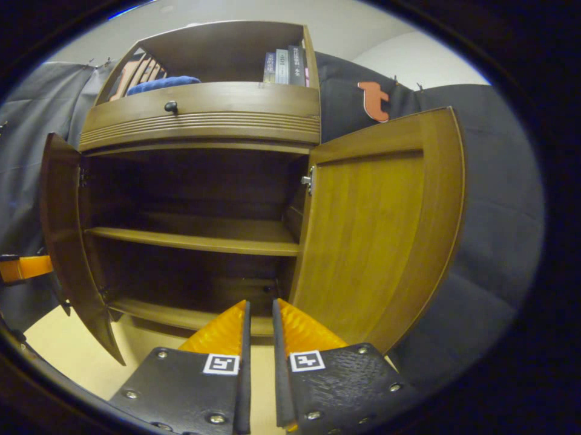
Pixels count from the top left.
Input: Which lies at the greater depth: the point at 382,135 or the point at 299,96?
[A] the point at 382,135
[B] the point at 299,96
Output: B
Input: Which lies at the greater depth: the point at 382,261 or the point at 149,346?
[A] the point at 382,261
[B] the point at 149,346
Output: B
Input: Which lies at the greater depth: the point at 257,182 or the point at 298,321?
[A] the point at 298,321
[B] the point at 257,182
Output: B
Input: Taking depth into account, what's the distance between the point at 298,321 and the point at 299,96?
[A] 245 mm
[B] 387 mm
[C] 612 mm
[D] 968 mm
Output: B
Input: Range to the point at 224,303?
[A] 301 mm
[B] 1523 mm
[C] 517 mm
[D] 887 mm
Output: C
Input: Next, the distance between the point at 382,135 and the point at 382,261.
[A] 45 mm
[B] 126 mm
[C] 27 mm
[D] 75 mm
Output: B
